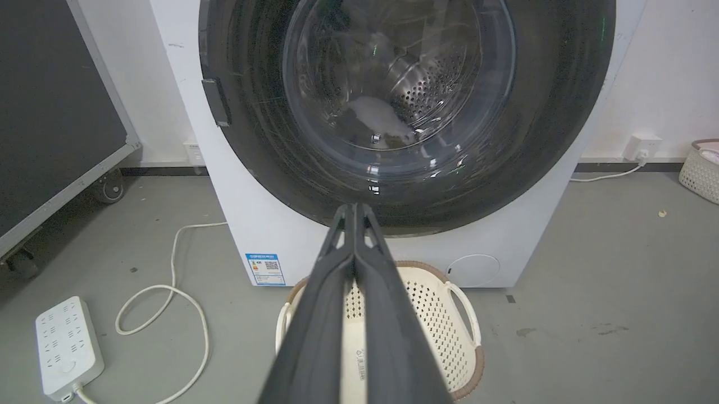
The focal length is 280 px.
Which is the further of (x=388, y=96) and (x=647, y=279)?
(x=647, y=279)

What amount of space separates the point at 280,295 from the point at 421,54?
23.14 inches

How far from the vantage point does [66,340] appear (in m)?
0.55

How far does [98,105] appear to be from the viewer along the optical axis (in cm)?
87.3

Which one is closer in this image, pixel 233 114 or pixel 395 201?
pixel 233 114

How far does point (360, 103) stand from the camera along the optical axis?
1.395 ft

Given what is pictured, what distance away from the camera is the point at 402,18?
34.9cm

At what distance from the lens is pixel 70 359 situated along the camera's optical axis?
1.692 feet

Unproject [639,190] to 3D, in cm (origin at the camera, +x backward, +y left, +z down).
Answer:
(-94.7, -102.2, -2.1)

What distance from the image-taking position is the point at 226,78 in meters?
0.35

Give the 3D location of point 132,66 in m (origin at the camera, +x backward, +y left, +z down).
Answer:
(-0.895, 0.769, -0.443)

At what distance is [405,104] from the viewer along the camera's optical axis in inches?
16.59

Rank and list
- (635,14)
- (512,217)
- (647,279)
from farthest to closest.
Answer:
1. (647,279)
2. (512,217)
3. (635,14)

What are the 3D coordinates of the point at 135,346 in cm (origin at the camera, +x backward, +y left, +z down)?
(-57.0, 48.4, 32.6)

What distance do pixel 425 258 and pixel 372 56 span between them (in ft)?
1.30

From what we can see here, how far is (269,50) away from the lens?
34.4cm

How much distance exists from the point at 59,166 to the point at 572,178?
67.08 inches

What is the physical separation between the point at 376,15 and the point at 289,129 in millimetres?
194

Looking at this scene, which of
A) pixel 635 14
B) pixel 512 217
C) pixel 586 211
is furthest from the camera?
pixel 586 211

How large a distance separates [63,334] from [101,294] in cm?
13.1

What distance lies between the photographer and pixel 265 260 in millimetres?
589

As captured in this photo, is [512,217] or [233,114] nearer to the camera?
[233,114]

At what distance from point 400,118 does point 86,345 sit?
2.573ft
